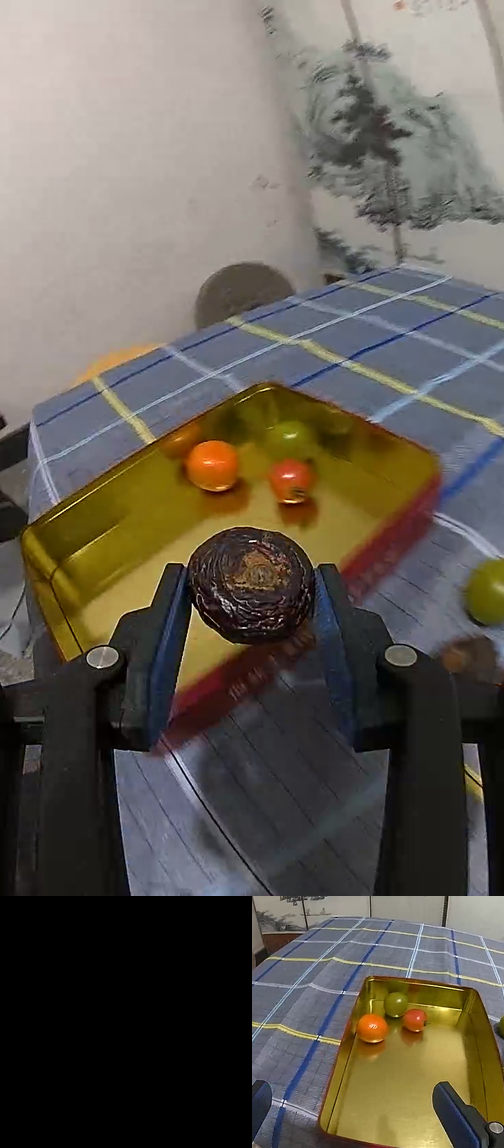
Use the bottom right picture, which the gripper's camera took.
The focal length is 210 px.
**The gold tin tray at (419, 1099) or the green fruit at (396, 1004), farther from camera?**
the green fruit

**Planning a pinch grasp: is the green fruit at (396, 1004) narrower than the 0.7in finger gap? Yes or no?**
no

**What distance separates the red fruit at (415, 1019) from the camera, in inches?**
10.8in

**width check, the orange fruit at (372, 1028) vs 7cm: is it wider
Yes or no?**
no

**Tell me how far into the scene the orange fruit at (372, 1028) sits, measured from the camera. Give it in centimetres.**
26.1cm

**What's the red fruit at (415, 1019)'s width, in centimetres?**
3.3cm

